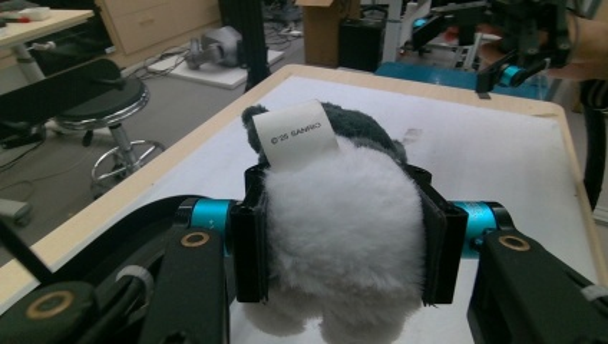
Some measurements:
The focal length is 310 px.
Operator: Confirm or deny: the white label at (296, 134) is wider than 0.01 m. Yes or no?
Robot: Yes.
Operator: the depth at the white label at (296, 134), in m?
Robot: Around 0.091 m.
